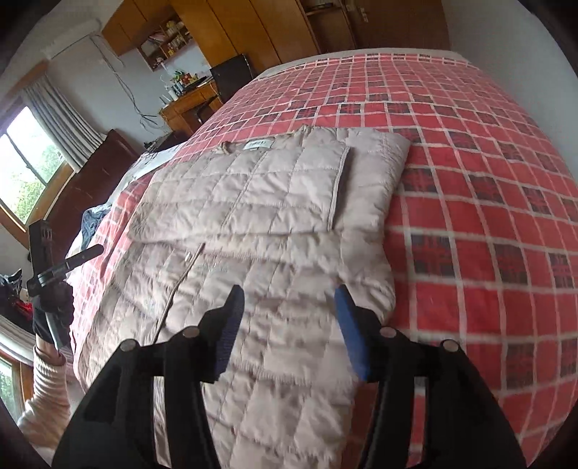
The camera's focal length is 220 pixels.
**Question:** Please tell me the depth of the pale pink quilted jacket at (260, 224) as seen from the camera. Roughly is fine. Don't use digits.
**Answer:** Twenty-five centimetres.

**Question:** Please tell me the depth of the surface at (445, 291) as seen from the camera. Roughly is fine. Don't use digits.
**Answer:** Fifteen centimetres.

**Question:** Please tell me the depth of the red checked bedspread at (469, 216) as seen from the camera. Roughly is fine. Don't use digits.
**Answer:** Seventeen centimetres.

